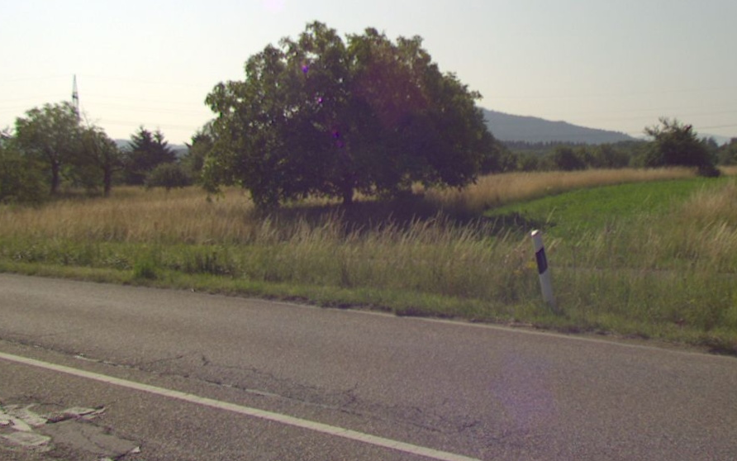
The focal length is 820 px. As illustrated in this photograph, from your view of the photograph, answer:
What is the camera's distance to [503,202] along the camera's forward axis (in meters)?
38.7

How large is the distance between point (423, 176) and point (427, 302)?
2000 cm

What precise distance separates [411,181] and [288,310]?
63.7ft

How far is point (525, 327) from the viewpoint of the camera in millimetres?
8736

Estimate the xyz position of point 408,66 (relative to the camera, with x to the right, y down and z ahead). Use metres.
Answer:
(1.65, -6.65, 34.09)

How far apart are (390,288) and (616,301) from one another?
3503 mm

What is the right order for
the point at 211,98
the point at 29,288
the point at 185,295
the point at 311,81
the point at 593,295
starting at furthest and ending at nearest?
the point at 211,98, the point at 311,81, the point at 29,288, the point at 185,295, the point at 593,295

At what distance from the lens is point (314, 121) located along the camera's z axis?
30.2 meters

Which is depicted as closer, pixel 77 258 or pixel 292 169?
pixel 77 258

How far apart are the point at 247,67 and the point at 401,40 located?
20.9 ft

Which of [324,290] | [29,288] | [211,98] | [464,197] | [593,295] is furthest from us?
[464,197]

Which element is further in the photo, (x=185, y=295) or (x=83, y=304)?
(x=185, y=295)

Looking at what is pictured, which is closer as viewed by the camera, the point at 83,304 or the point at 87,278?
the point at 83,304

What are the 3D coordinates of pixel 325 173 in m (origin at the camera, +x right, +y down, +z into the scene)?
(-1.62, -2.08, 31.13)

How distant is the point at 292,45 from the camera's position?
108ft

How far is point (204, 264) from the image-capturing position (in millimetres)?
15498

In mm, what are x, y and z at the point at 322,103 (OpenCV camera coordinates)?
(-1630, -4356, 29007)

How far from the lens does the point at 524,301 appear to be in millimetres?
10977

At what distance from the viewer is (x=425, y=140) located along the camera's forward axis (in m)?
29.2

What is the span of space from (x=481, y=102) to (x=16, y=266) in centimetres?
1888

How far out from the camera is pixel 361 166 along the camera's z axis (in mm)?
28224

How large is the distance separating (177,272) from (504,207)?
80.3 ft

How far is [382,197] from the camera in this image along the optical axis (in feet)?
110
